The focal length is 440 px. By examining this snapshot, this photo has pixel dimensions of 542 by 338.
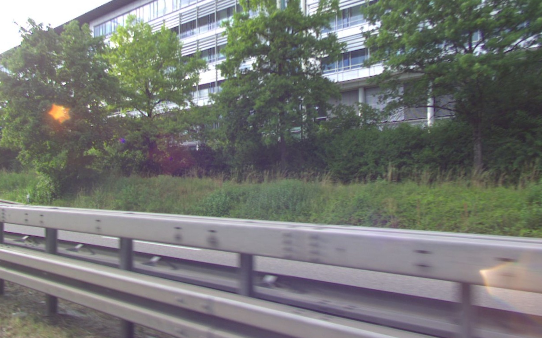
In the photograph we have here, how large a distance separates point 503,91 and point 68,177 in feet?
79.9

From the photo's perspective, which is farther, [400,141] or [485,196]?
[400,141]

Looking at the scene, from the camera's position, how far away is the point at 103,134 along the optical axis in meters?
26.8

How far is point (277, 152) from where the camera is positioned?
27462 mm

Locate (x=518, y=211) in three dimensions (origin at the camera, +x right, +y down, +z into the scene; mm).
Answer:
(7139, 1207, 13837)

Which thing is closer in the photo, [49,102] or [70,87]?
[49,102]

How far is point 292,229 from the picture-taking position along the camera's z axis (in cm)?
1685

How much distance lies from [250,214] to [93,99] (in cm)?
1393

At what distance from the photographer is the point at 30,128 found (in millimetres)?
24342

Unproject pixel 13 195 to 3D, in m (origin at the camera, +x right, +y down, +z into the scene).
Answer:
(-19.92, 2.01, 32.31)

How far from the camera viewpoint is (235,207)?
760 inches

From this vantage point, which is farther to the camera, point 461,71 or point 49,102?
point 49,102

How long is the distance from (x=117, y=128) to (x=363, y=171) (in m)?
15.6

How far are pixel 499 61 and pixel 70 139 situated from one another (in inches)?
1052

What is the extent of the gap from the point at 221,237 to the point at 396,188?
723 cm

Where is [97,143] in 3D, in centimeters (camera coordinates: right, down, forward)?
(-1093, -158, 2685)

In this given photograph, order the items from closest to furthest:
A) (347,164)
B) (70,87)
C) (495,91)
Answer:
(495,91) < (347,164) < (70,87)

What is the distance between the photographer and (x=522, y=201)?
14376 millimetres

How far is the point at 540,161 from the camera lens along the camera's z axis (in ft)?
63.9

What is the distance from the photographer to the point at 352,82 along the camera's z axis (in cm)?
3628

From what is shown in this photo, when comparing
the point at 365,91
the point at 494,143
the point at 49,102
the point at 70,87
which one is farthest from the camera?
the point at 365,91

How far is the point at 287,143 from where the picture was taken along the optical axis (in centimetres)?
2352

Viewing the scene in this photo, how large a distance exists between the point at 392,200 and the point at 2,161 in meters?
51.3
